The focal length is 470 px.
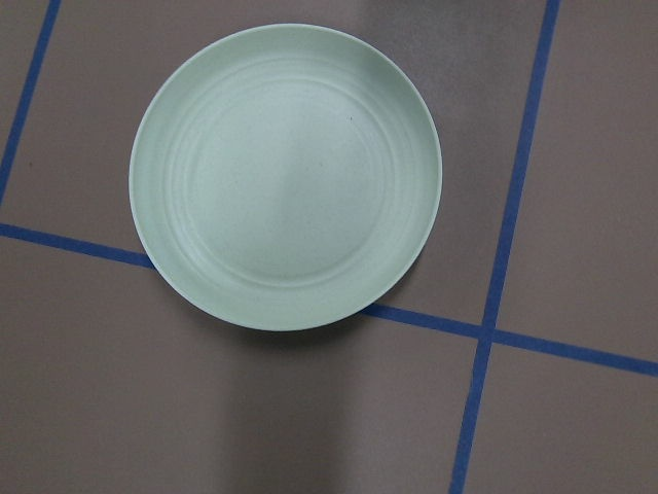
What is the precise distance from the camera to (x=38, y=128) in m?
0.386

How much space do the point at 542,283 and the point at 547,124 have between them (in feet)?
0.390

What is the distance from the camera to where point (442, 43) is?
364 millimetres

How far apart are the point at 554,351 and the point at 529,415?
4.9 cm

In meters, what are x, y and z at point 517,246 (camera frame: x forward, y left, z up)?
(0.349, -0.139, -0.001)

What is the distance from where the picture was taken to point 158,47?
38.1 cm

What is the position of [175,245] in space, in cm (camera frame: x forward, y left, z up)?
(34.5, 11.2, 0.0)

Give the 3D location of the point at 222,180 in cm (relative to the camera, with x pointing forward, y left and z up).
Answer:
(36.3, 8.2, 4.9)

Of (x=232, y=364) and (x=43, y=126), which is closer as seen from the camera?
(x=232, y=364)

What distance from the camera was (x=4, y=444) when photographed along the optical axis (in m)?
0.368

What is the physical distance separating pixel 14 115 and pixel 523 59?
408 millimetres

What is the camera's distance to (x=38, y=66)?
390 mm

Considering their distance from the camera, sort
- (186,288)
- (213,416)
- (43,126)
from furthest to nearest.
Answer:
(43,126)
(213,416)
(186,288)

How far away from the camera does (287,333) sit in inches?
14.09

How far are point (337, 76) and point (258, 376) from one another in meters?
0.235

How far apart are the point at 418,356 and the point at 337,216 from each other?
0.119 meters

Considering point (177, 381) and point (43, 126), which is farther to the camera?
point (43, 126)

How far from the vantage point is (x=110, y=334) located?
36.9 centimetres

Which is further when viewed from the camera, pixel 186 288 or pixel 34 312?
pixel 34 312

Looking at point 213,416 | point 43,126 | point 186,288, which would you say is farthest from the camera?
point 43,126

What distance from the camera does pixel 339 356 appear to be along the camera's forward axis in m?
0.354

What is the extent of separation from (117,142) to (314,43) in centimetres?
17.4

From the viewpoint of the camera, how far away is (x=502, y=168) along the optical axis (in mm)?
354
